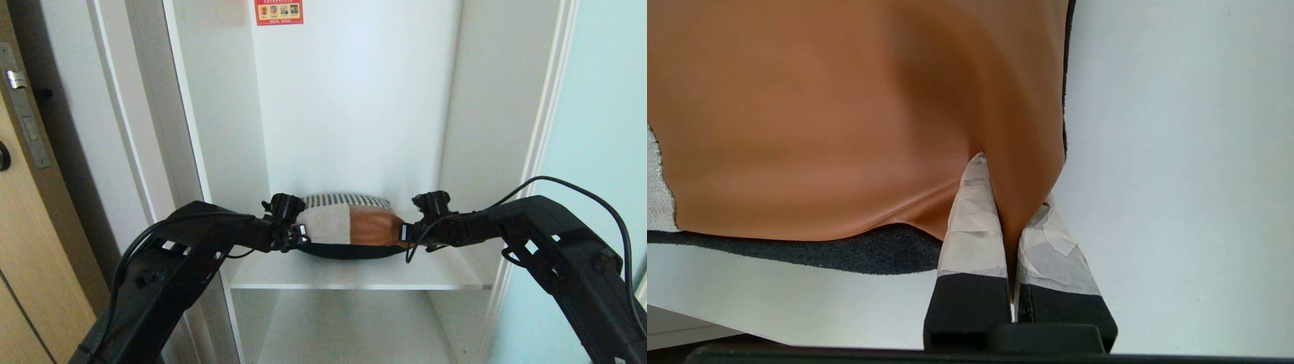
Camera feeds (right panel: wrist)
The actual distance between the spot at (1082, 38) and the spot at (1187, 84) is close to 6.5 centimeters.
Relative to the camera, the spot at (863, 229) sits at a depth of 18.9 centimeters.
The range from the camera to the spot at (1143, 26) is 18.9 centimeters.
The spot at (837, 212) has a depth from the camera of 19.4 centimeters.
